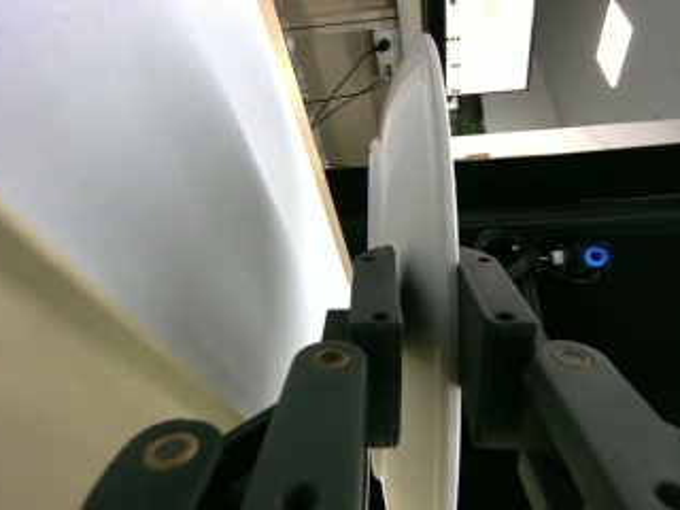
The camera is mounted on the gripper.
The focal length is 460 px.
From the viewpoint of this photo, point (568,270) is 4 feet away.
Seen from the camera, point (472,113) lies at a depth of 10 feet.
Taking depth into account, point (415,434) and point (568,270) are 4 feet apart.
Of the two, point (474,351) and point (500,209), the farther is point (500,209).
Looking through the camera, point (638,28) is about 9 feet away.
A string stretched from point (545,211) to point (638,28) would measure 7 feet.
